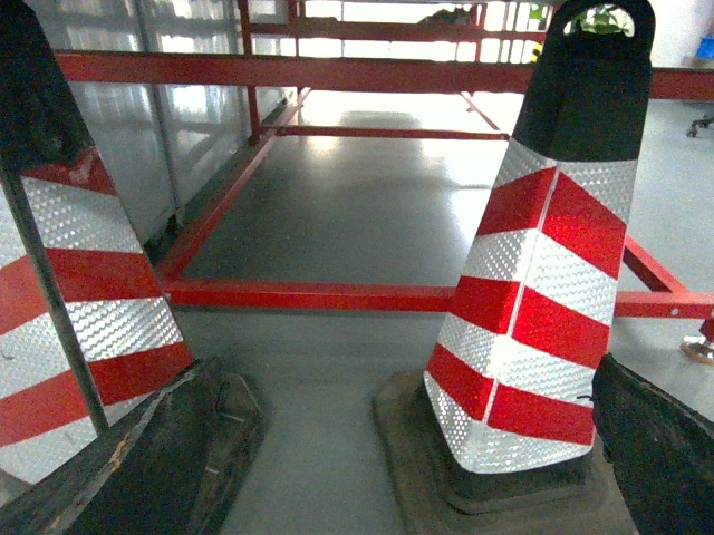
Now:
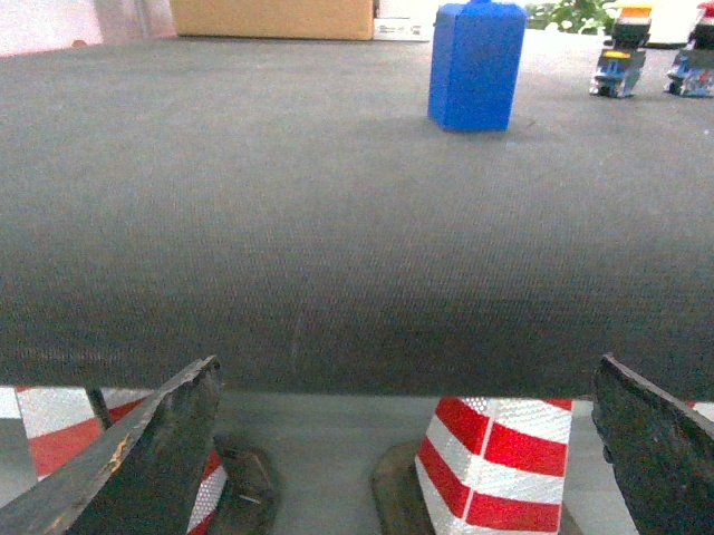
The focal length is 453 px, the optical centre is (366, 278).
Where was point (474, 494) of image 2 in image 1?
[499, 386]
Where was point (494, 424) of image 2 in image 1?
[526, 289]
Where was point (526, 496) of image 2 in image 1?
[559, 392]
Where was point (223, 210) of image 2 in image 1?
out of view
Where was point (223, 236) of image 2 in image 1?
out of view
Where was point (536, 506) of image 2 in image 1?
[569, 408]
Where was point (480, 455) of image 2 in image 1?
[507, 333]
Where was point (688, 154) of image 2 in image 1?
out of view
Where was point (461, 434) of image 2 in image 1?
[482, 316]
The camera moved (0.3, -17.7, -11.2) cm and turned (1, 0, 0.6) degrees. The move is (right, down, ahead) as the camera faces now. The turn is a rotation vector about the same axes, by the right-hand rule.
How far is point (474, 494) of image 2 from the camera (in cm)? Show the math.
Same point in image 1: (499, 386)
Lens distortion: small
Without the rotation = (499, 386) rotated by (-1, 0, -0.6) degrees = (501, 393)
Parallax in y = 393 - 494 = -101 px
Pixels from centre = 393 - 278 = 115 px
Depth = (focal length × move down - pixels from centre × move ahead) / parallax = (453 × (-17.7) - 115 × (-11.2)) / (-101) = (-8018.1 - (-1288)) / (-101) = -6730.1 / (-101) = 66.6 cm
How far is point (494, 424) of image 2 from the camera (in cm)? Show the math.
Same point in image 1: (526, 289)
Lens distortion: small
Without the rotation = (526, 289) rotated by (-1, 0, -0.6) degrees = (526, 295)
Parallax in y = 295 - 424 = -129 px
Pixels from centre = 295 - 278 = 17 px
Depth = (focal length × move down - pixels from centre × move ahead) / parallax = (453 × (-17.7) - 17 × (-11.2)) / (-129) = (-8018.1 - (-190.4)) / (-129) = -7827.7 / (-129) = 60.7 cm
